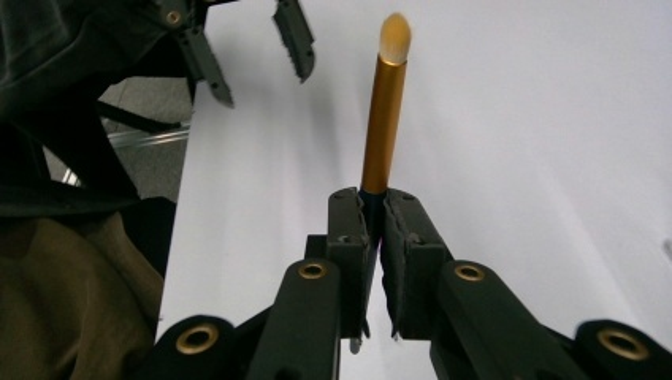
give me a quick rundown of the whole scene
A black gripper in the foreground holds a brush with pale bristles and a gold section, pointing away from the camera over a white surface. Another black gripper reaches in at the top left. Dark and brown fabric and a bit of grey floor show along the left side.

Tell me the distance from the viewpoint to the brush at [385, 119]. Answer in cm.
8.9

Check whether the distance from the camera to the spot at pixel [552, 70] is below 20 centimetres.
no

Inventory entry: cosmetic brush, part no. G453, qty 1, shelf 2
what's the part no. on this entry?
G453

distance from camera to the spot at pixel [652, 133]? Answer in cm.
24.9

Which one is farther, camera-wise: the spot at pixel [607, 152] or the spot at pixel [164, 208]?
spot at pixel [164, 208]

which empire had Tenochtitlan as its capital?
The Aztec Empire

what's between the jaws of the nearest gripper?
A brush is held between the jaws of the nearest gripper.

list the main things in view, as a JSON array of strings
["brush", "black gripper", "second black gripper", "white table", "dark fabric", "brown fabric", "floor"]

